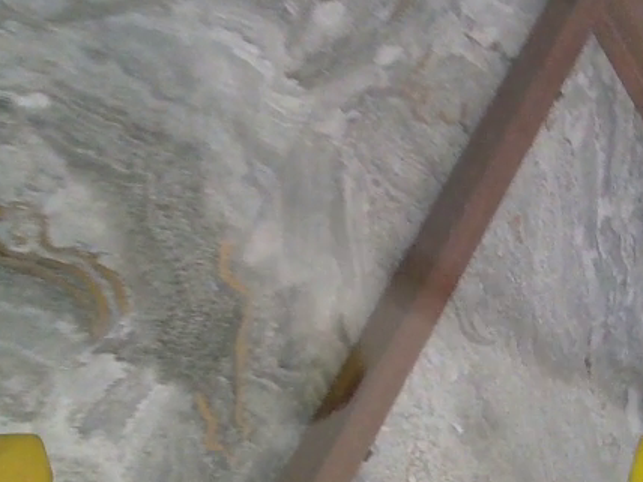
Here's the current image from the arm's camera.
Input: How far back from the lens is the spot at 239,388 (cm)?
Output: 18.2 centimetres
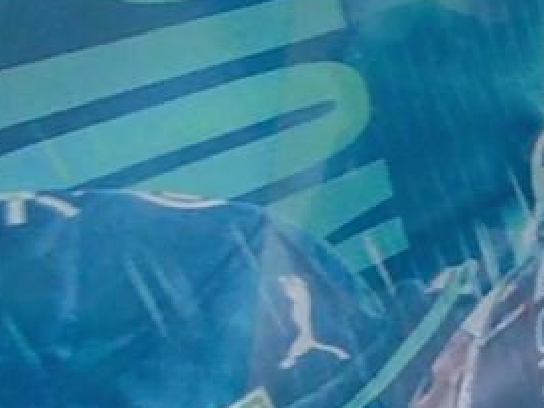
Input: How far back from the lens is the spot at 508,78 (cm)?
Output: 22.4 centimetres
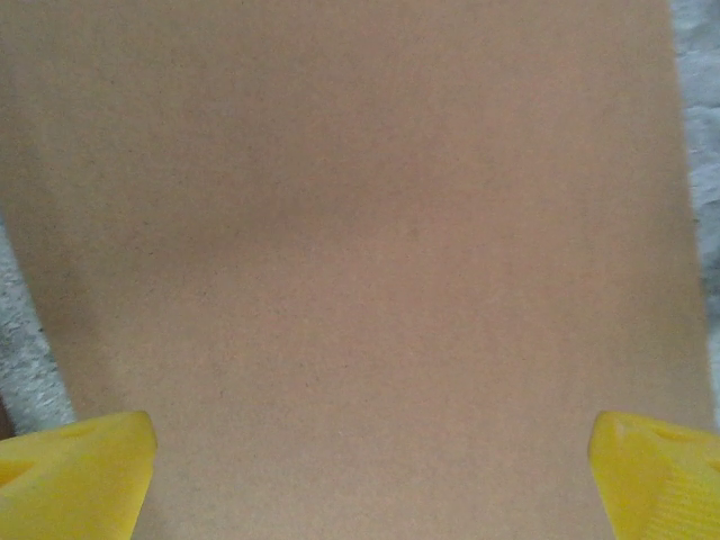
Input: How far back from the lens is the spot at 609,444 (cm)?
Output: 8.7 centimetres
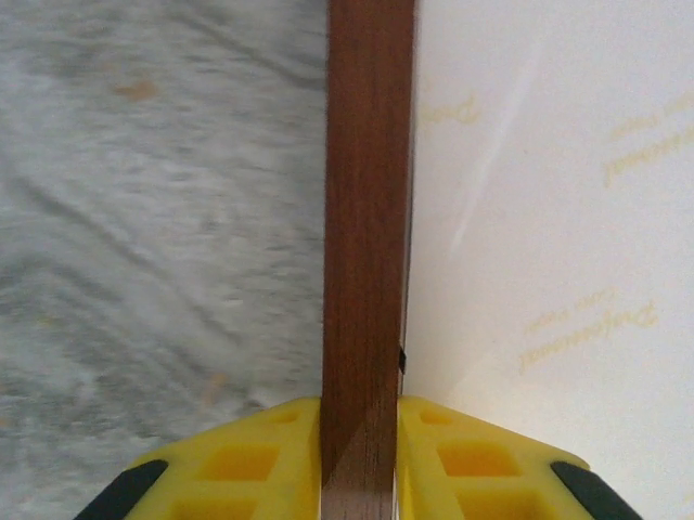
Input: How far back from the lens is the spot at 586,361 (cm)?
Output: 10.1 centimetres
